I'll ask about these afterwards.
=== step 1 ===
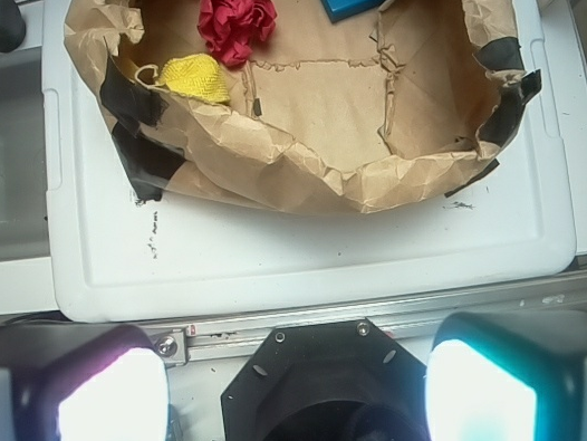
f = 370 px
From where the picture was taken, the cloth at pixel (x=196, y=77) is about 23.3 centimetres away.
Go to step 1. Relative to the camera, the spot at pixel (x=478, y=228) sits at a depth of 28.9 centimetres.
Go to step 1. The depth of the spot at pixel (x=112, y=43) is 18.8 centimetres.
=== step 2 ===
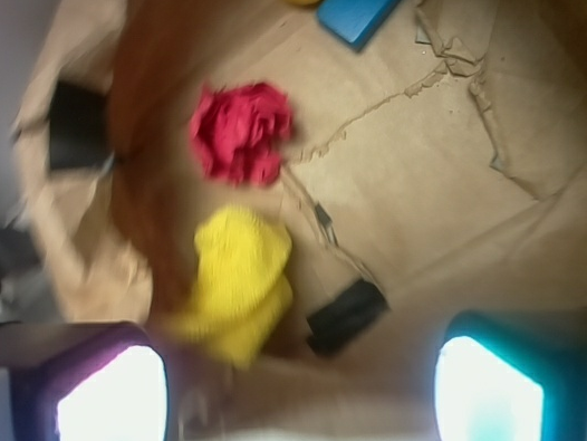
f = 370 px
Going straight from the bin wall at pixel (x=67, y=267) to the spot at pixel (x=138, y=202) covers 10.1 centimetres.
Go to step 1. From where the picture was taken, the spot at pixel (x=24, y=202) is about 29.6 centimetres away.
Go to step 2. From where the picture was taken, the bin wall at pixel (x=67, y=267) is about 13.5 centimetres away.
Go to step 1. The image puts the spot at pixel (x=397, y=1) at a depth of 28.7 centimetres.
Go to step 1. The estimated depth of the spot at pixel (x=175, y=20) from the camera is 28.7 centimetres.
